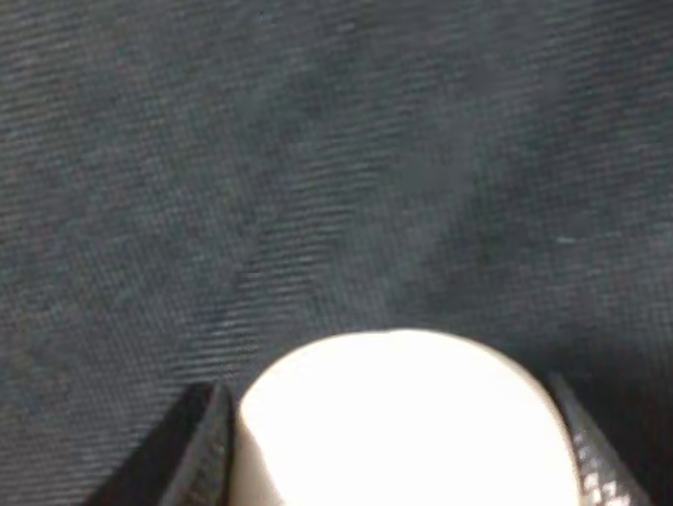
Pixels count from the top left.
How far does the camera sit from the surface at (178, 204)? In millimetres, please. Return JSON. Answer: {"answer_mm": 189}
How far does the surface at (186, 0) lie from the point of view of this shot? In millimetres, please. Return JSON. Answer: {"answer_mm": 175}
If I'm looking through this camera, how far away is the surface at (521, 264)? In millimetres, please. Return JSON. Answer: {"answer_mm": 183}
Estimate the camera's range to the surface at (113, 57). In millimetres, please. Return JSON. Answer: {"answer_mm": 180}
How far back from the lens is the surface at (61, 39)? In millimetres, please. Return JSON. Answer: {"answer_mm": 181}
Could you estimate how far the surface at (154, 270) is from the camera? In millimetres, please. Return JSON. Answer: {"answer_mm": 195}
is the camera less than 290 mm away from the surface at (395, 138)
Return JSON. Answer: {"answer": true}
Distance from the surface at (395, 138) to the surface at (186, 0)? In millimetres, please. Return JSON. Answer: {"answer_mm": 49}
